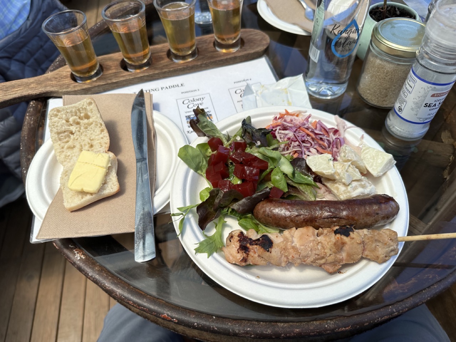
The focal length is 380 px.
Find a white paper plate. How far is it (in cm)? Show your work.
Location: (290, 276)
Opposite edges: (170, 203), (389, 267)
Span in the image = sqrt((389 - 170)**2 + (267 - 203)**2) = 228 px
Physical span ~ 21.3 cm
Depth = focal length * physical span / span in the image = 380 * 21.3 / 228 = 35.5 cm
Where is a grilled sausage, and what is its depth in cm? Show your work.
Location: (327, 212)
Opposite edges: (253, 213), (398, 211)
Span in the image = sqrt((398 - 253)**2 + (213 - 211)**2) = 145 px
Physical span ~ 14.1 cm
Depth = focal length * physical span / span in the image = 380 * 14.1 / 145 = 37.0 cm
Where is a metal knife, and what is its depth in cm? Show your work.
Location: (142, 185)
Opposite edges: (139, 91), (145, 260)
Span in the image = sqrt((145 - 139)**2 + (260 - 91)**2) = 169 px
Physical span ~ 17.8 cm
Depth = focal length * physical span / span in the image = 380 * 17.8 / 169 = 40.0 cm
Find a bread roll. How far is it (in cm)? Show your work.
Location: (76, 140)
Opposite edges: (73, 105), (91, 202)
Span in the image = sqrt((91 - 73)**2 + (202 - 105)**2) = 99 px
Physical span ~ 11.6 cm
Depth = focal length * physical span / span in the image = 380 * 11.6 / 99 = 44.5 cm
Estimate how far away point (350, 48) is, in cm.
46.2
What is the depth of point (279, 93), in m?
0.50
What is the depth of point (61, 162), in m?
0.43
